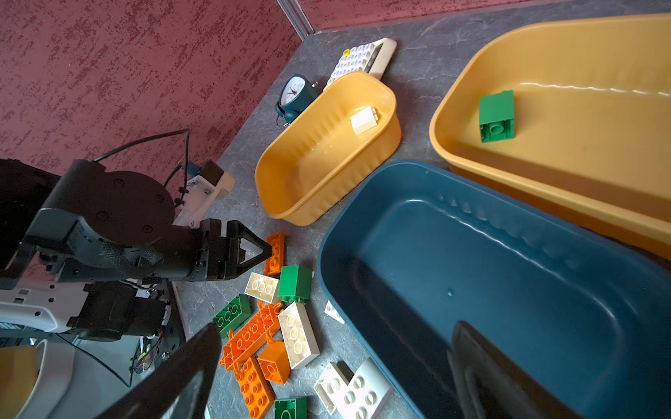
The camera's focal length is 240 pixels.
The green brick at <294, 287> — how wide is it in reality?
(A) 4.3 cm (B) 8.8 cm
(A) 4.3 cm
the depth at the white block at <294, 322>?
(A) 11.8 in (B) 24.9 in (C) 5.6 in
(A) 11.8 in
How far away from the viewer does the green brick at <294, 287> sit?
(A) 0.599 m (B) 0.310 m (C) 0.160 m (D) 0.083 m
(B) 0.310 m
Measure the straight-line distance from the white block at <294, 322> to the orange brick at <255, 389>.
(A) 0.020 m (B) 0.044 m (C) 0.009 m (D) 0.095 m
(D) 0.095 m
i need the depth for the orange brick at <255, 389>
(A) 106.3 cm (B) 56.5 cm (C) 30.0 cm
(C) 30.0 cm
